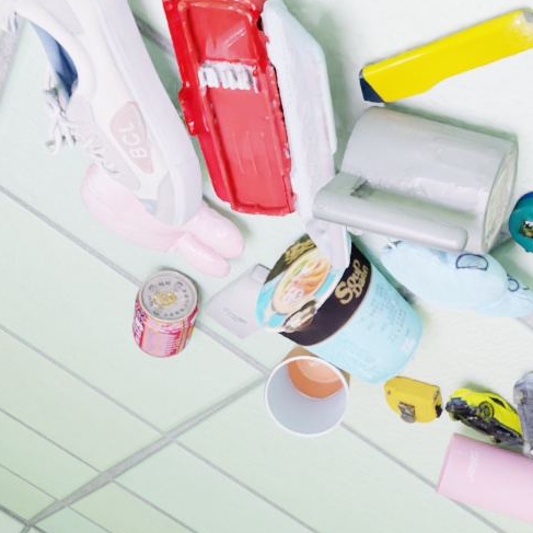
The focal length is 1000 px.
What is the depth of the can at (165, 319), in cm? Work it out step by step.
Edge pixels: (164, 269), (164, 358)
True size ≈ 9.5 cm
Apparent size = 358 − 269 = 89 px
Distance = focal length × true size ÷ apparent size = 1000 × 9.5 ÷ 89 = 106.7 cm
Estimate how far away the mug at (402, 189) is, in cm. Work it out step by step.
Edge pixels: (340, 166), (512, 206)
True size ≈ 11.9 cm
Apparent size = √((512 − 340)² + (206 − 166)²) = 177 px
Distance = focal length × true size ÷ apparent size = 1000 × 11.9 ÷ 177 = 67.2 cm
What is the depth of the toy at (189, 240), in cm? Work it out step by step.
Edge pixels: (82, 182), (242, 253)
True size ≈ 16.1 cm
Apparent size = √((242 − 82)² + (253 − 182)²) = 175 px
Distance = focal length × true size ÷ apparent size = 1000 × 16.1 ÷ 175 = 92.0 cm
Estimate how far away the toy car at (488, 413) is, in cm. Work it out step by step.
Edge pixels: (445, 402), (523, 443)
True size ≈ 8.6 cm
Apparent size = √((523 − 445)² + (443 − 402)²) = 88 px
Distance = focal length × true size ÷ apparent size = 1000 × 8.6 ÷ 88 = 97.7 cm
